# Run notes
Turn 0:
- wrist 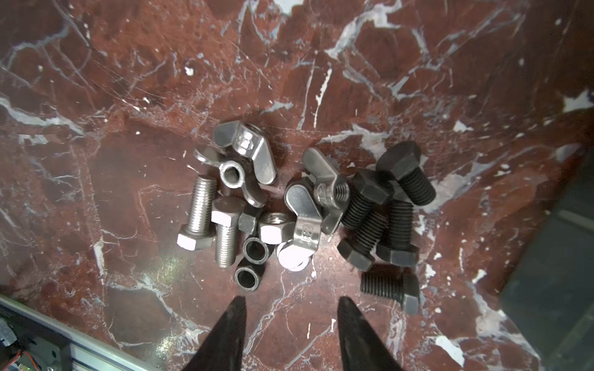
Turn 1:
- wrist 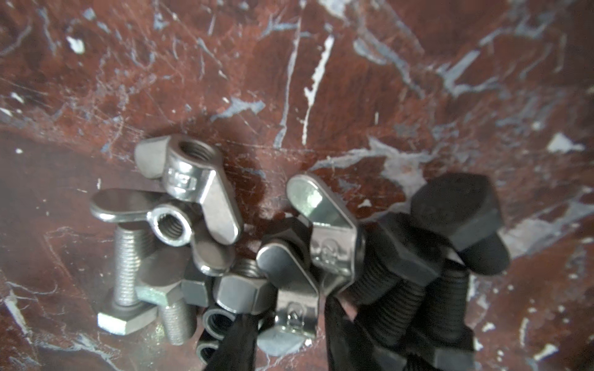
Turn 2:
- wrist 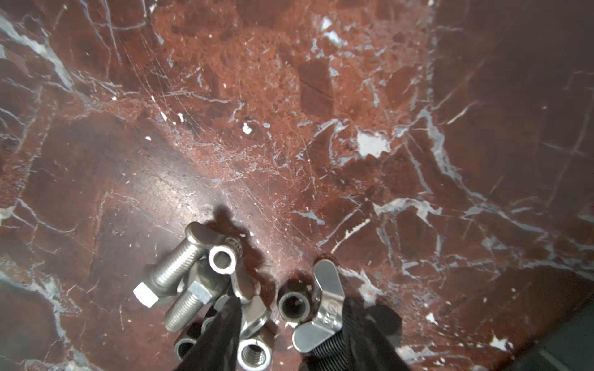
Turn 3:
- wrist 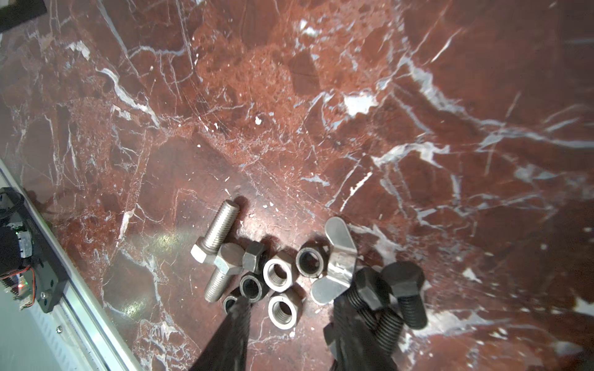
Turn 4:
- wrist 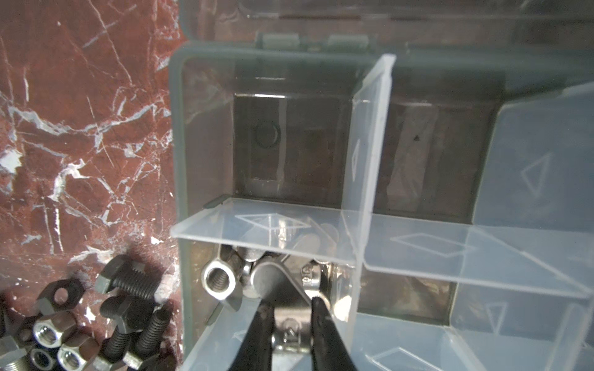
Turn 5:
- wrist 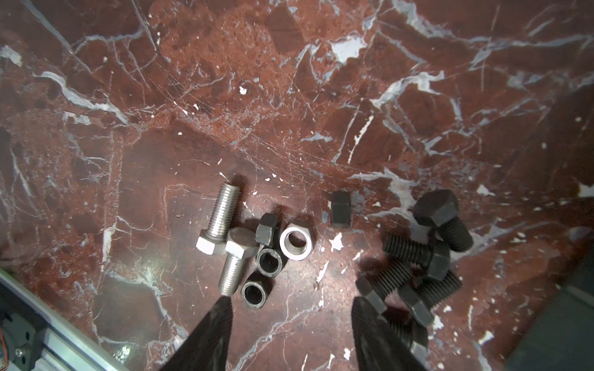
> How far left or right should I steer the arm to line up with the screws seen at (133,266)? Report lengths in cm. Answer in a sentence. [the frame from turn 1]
Measured sideways from the fingers, the position of the screws seen at (133,266) is 7.2 cm to the left.
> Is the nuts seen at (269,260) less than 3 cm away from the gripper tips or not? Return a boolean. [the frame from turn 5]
False
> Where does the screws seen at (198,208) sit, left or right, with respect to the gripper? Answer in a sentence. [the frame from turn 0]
To bring the tool in line with the screws seen at (198,208), nudge it left.
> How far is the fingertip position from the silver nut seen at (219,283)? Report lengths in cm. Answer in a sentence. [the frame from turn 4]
From the fingertips, the distance to the silver nut seen at (219,283) comes to 3.9 cm.
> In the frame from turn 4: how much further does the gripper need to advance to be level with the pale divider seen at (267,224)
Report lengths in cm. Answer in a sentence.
The along-axis distance from the fingertips to the pale divider seen at (267,224) works out to 1.5 cm.
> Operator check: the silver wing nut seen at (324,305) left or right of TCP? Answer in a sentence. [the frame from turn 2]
Compared with the jaws, the silver wing nut seen at (324,305) is off to the right.
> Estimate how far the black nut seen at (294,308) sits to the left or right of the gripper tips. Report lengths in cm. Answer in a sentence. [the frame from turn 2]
With respect to the gripper tips, the lateral displacement of the black nut seen at (294,308) is 0.2 cm to the right.
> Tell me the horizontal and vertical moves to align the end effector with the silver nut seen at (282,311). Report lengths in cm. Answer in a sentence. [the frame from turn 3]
In its own frame, the gripper should go toward the silver nut seen at (282,311) by 0.7 cm to the left and 6.8 cm down.
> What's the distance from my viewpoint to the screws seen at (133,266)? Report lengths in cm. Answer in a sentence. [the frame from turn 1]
The screws seen at (133,266) sit 9.5 cm from the camera.
